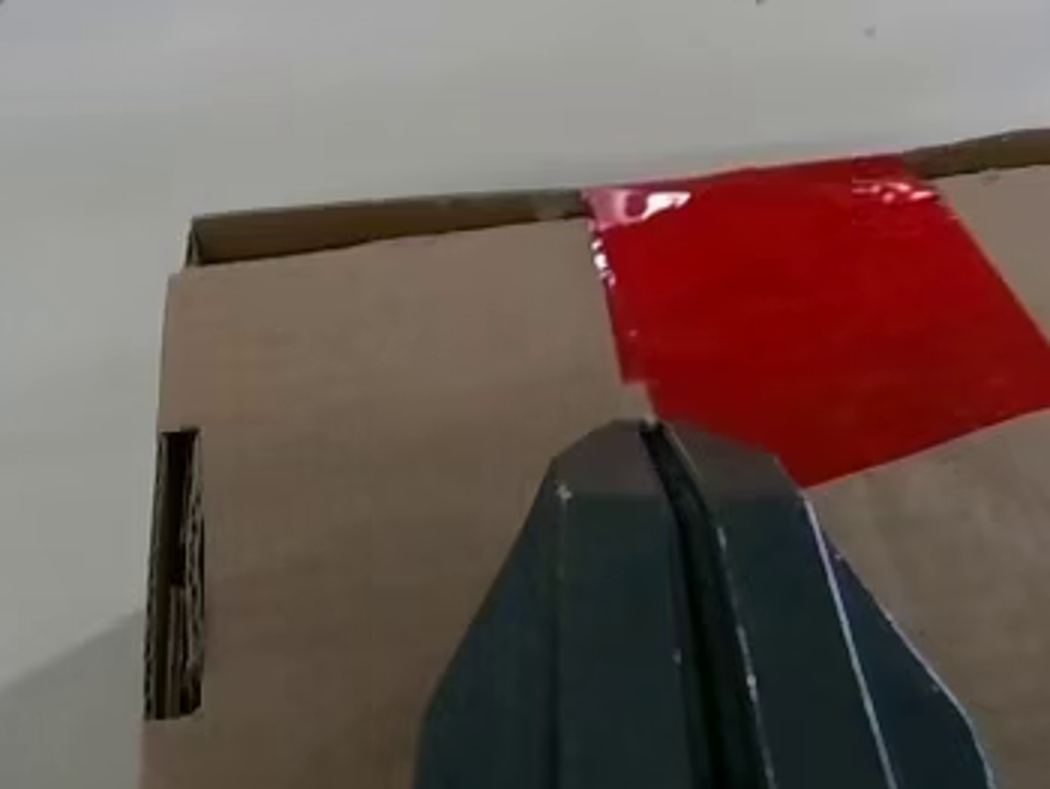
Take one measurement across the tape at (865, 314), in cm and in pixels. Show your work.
Actual size ~ 4.6 cm
Endpoints: (616, 350), (1015, 294)
Size in the image = sqrt((1015 - 616)**2 + (350 - 294)**2) = 403 px
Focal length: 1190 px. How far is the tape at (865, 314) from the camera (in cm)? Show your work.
Distance from the camera = focal length * actual size / size in the image = 1190 * 4.6 / 403 = 13.6 cm
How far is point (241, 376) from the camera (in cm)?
12.1
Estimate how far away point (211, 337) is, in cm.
12.5
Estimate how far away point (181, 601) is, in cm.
10.4
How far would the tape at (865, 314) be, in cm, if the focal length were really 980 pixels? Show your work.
Distance from the camera = focal length * actual size / size in the image = 980 * 4.6 / 403 = 11.2 cm
